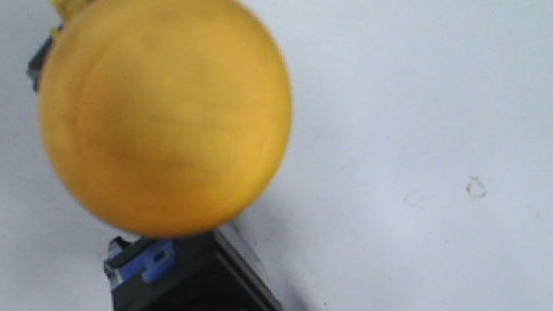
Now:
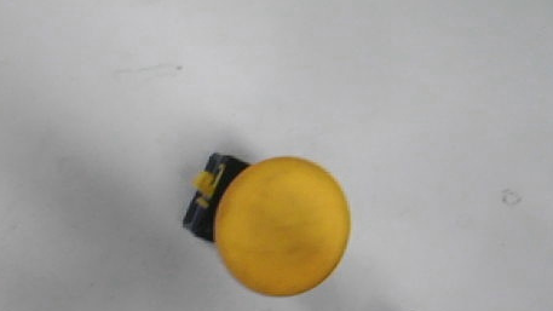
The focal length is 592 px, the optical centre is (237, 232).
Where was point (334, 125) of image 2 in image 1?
[300, 4]
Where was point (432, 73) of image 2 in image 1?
out of view
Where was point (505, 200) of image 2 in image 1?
[470, 183]
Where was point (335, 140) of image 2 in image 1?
[294, 28]
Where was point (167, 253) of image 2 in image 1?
out of view
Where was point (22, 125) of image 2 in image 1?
out of view
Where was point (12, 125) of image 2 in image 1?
out of view
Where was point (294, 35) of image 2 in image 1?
out of view
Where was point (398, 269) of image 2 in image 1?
[317, 230]
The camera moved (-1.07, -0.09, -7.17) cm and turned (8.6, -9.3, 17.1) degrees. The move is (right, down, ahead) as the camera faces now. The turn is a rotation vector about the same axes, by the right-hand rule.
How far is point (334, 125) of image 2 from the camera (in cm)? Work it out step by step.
In image 1: (300, 4)
Lens distortion: small
With the camera's turn undone = (300, 4) rotated by (-8.6, 9.3, -17.1) degrees = (337, 74)
Parallax in y = 74 − 125 = -51 px
Pixels from centre = 74 − 232 = -158 px
Depth = (focal length × move down − pixels from centre × move ahead) ÷ parallax = (592 × (-0.09) − (-158) × (-7.17)) ÷ (-51) = (-53.28 − 1132.86) ÷ (-51) = -1186.14 ÷ (-51) = 23.3 cm
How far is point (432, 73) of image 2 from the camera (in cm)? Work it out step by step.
In image 1: out of view, so can't triangulate
Depth ≈ 24.5 cm
